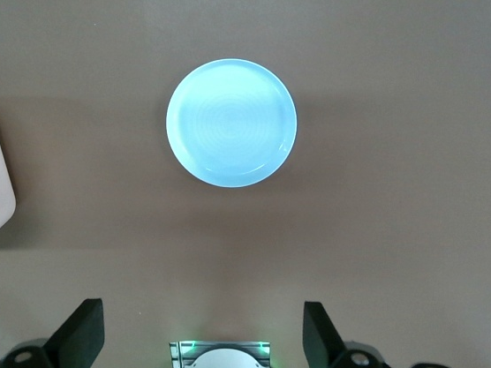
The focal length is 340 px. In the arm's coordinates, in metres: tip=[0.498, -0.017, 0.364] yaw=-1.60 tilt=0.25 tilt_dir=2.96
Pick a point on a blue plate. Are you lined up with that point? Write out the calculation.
Blue plate: at (232, 123)
Going straight down, the gripper lands at: (228, 136)
Gap right in the image ≈ 0.006 m
Gap up in the image ≈ 0.020 m
Image right, in the arm's axes = (cos(yaw), sin(yaw)) = (cos(-1.60), sin(-1.60)) = (-0.029, -1.000)
Image up, in the arm's axes = (-sin(yaw), cos(yaw)) = (1.000, -0.029)
Move = gap right · image right + gap up · image up = 0.006 · (-0.029, -1.000) + 0.020 · (1.000, -0.029) = (0.020, -0.007) m
Target = tip + move = (0.498, -0.017) + (0.020, -0.007) = (0.518, -0.024) m
Length of the move = √(0.020² + (-0.007)²) = 0.021 m
Lined up (within 0.02 m)? 0.021 ≥ 0.02, so no
